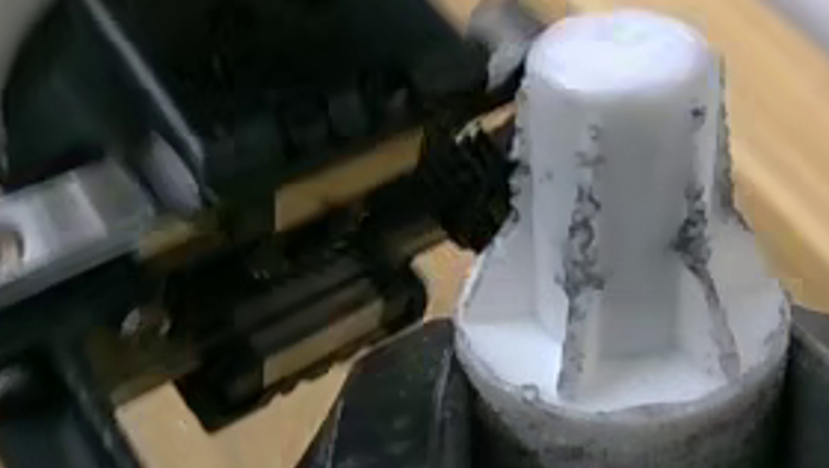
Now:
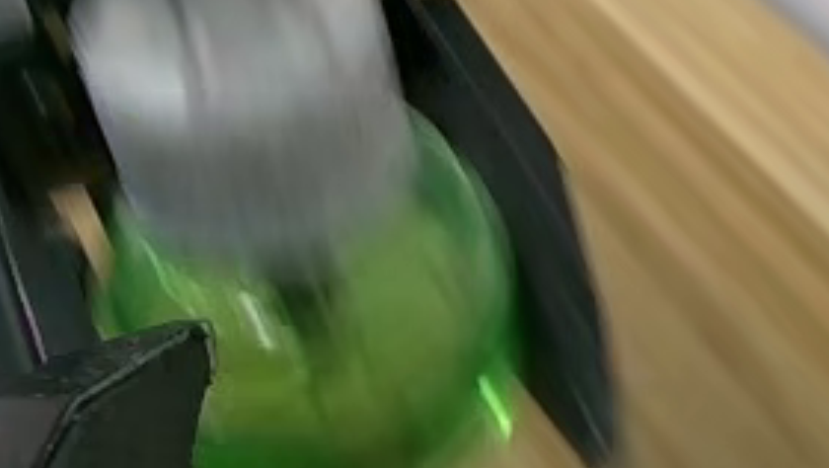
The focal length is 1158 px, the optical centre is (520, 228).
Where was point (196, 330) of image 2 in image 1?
on the gripper
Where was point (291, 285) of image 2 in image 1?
moved
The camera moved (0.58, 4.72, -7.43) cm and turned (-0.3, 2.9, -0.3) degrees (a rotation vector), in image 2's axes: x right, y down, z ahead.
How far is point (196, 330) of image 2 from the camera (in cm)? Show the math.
Match in image 1: it moves with the camera, so can't triangulate
Depth by eye ≈ 9.8 cm
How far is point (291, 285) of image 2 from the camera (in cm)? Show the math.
Match in image 1: it moved, so can't triangulate
Depth by eye ≈ 12.4 cm
